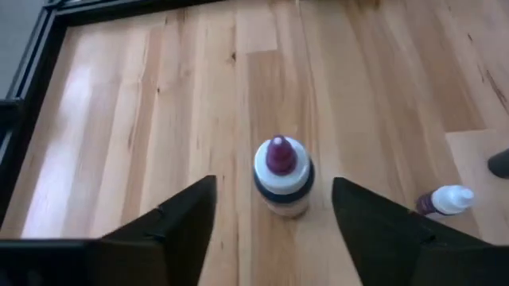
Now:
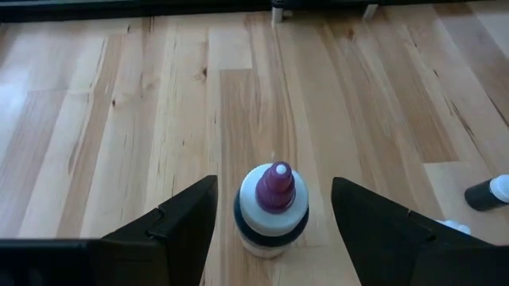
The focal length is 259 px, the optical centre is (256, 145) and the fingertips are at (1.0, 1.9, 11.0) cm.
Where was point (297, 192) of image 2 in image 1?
[298, 157]
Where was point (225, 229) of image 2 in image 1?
[253, 193]
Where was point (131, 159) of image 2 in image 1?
[175, 137]
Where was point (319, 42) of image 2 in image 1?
[343, 15]
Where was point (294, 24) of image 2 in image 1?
[318, 1]
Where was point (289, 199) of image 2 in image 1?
[291, 164]
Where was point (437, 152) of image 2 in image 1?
[461, 121]
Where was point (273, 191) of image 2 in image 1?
[277, 158]
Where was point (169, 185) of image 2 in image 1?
[206, 157]
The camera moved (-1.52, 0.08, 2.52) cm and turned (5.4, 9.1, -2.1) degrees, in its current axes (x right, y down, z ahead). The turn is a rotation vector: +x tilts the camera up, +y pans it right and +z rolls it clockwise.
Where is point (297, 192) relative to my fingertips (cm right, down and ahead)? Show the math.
Match in image 1: (298, 157)
Lens distortion: small
With the camera's turn undone = (298, 157) rotated by (-5.4, -9.1, 2.1) degrees = (256, 182)
Shift in x = 256 - 297 = -41 px
Pixels from centre = 256 - 256 = 0 px
Depth = (focal length * move right - pixels from centre * move ahead) / shift = (259 * (-1.52) - 0 * 2.52) / (-41) = (-393.68 - 0) / (-41) = -393.68 / (-41) = 9.6 cm
Right of the camera = (x - centre x) * depth / focal length = (297 - 256) * 9.6 / 259 = 1.5 cm
Down from the camera = (y - centre y) * depth / focal length = (192 - 145) * 9.6 / 259 = 1.7 cm
From the fingertips = (right, down, depth) - fingertips = (1.5, 1.7, 9.6) - (1.0, 1.9, 11.0) = (0.5, -0.2, -1.4) cm
Would the fingertips close on that exact spot? yes
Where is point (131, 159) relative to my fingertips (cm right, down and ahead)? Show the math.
Match in image 1: (175, 137)
Lens distortion: small
With the camera's turn undone = (175, 137) rotated by (-5.4, -9.1, 2.1) degrees = (127, 158)
Shift in x = 127 - 131 = -4 px, too small to triangulate
Estimated depth ≈ 21.0 cm
Right of the camera = (x - centre x) * depth / focal length = (131 - 256) * 21.0 / 259 = -10.1 cm
Down from the camera = (y - centre y) * depth / focal length = (159 - 145) * 21.0 / 259 = 1.1 cm
From the fingertips = (right, down, depth) - fingertips = (-10.1, 1.1, 21.0) - (1.0, 1.9, 11.0) = (-11.1, -0.8, 10.0) cm
Would the fingertips close on that exact spot? no
